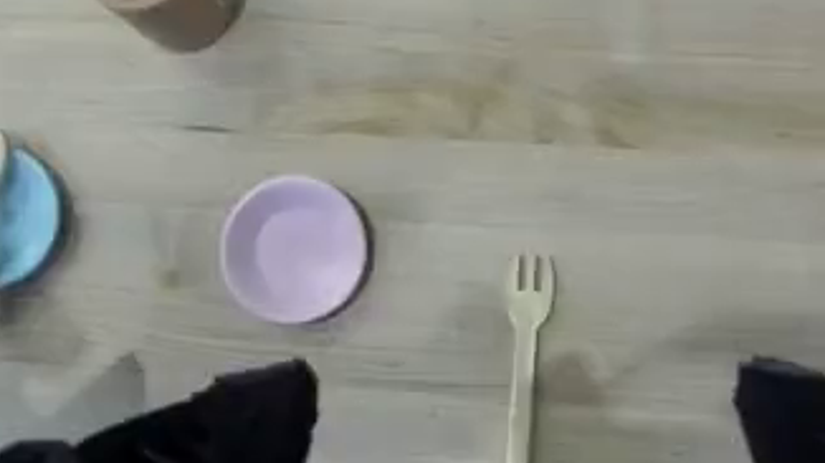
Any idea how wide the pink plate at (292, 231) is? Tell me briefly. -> Maybe 8 cm.
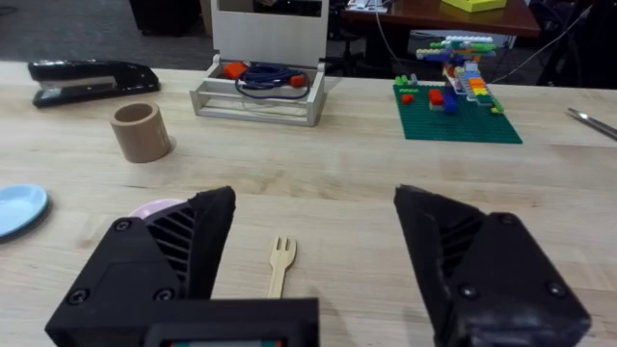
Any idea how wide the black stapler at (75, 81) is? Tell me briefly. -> Maybe 6 cm.
